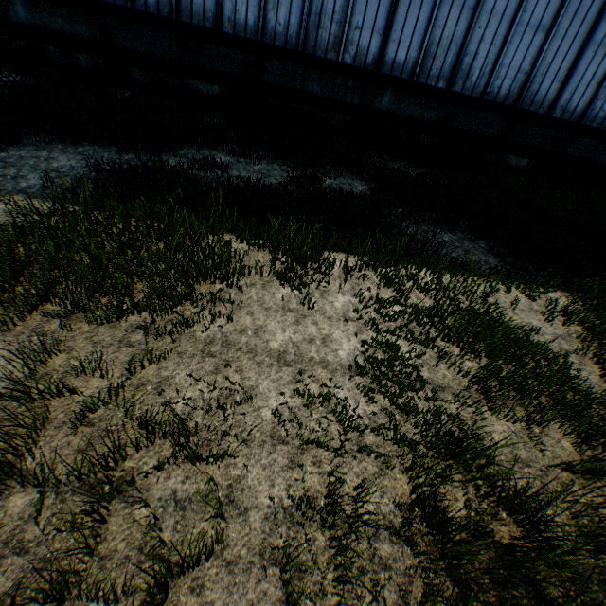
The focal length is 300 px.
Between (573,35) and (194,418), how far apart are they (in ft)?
56.3

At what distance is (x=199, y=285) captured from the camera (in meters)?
4.77

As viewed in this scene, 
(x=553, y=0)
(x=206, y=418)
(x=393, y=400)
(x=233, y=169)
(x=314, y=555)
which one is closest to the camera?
(x=314, y=555)

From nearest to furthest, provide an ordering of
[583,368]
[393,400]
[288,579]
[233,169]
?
[288,579]
[393,400]
[583,368]
[233,169]

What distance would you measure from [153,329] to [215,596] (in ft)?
9.43

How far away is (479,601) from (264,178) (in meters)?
8.39

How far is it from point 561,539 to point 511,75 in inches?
585

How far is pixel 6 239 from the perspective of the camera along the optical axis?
4.37 meters

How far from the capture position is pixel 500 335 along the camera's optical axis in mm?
4969

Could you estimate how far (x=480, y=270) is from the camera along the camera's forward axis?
6.84 meters

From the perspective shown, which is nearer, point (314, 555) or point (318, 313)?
point (314, 555)

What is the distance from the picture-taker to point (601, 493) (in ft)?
11.9

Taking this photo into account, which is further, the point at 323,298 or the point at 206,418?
the point at 323,298

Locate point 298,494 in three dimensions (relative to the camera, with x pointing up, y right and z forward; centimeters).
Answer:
(-190, -4, 301)

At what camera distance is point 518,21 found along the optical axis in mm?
10641

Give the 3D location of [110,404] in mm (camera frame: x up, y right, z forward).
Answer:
(-1094, -2071, 3256)

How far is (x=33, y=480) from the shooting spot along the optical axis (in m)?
2.56

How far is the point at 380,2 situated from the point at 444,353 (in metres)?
12.4

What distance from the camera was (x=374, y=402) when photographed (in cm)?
385

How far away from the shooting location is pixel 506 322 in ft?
16.9

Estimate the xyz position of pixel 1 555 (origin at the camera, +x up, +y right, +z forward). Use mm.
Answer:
(-1937, -2315, 2326)

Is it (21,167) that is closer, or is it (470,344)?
(470,344)

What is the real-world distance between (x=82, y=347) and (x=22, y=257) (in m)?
1.73
